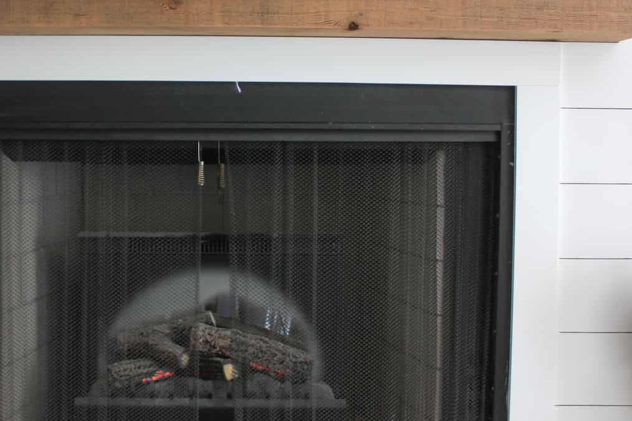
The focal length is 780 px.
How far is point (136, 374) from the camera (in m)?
1.590
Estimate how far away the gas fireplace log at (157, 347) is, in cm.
159.2
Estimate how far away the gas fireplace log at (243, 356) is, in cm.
158.3
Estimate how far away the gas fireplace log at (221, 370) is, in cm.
159.8
